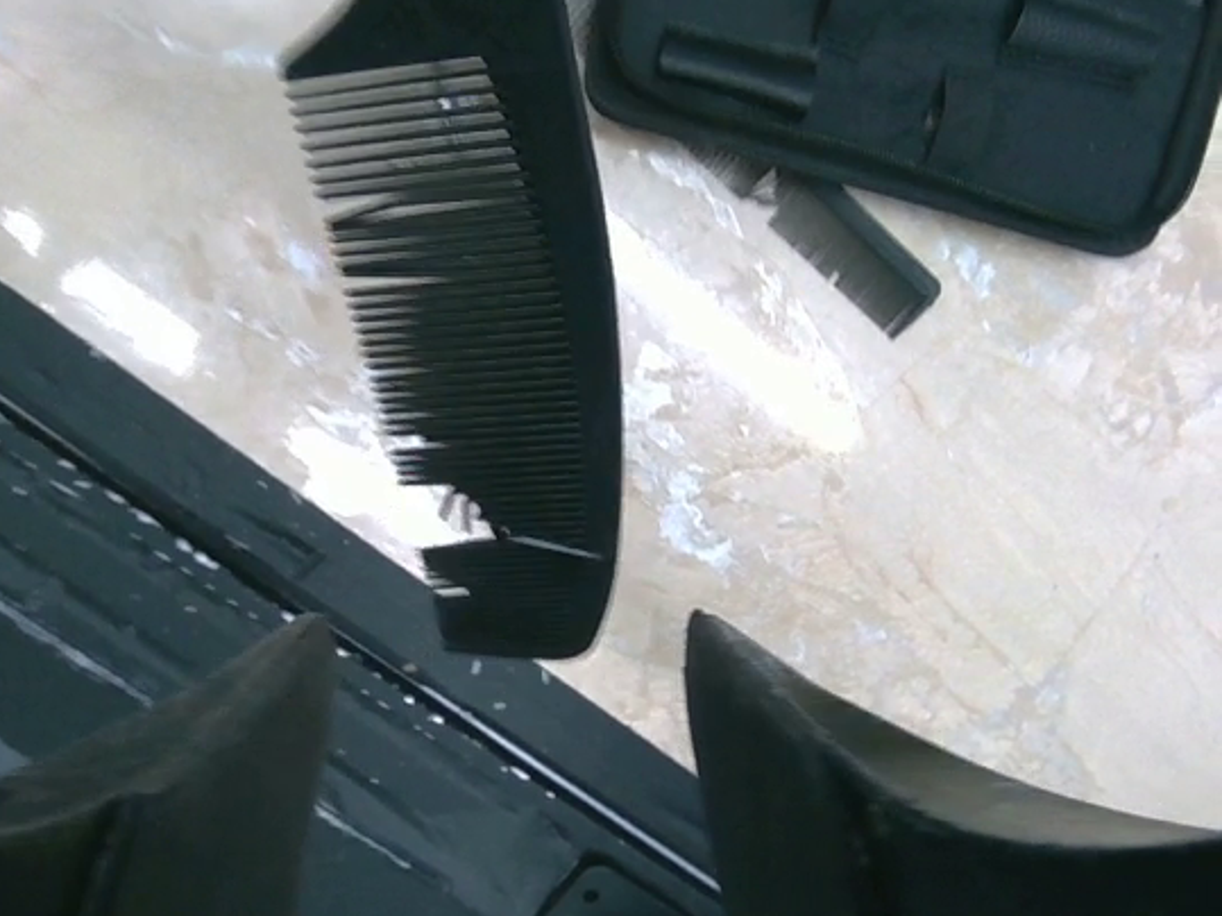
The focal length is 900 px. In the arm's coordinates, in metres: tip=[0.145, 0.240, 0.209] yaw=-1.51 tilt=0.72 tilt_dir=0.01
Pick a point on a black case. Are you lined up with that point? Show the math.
Black case: pixel (1037, 103)
Where the gripper would land if lowered straight down: (502, 608)
Error right in the image ≈ 0.196 m
Error up in the image ≈ 0.141 m
Image right, in the arm's axes = (cos(yaw), sin(yaw)) = (cos(-1.51), sin(-1.51)) = (0.061, -0.998)
Image up, in the arm's axes = (-sin(yaw), cos(yaw)) = (0.998, 0.061)
Move = error right * image right + error up * image up = 0.196 * (0.061, -0.998) + 0.141 * (0.998, 0.061) = (0.153, -0.187) m
New position = tip + move = (0.145, 0.240) + (0.153, -0.187) = (0.298, 0.053) m
Distance to move = sqrt(0.153^2 + (-0.187)^2) = 0.242 m
Lined up (within 0.02 m)? 0.242 >= 0.02, so no
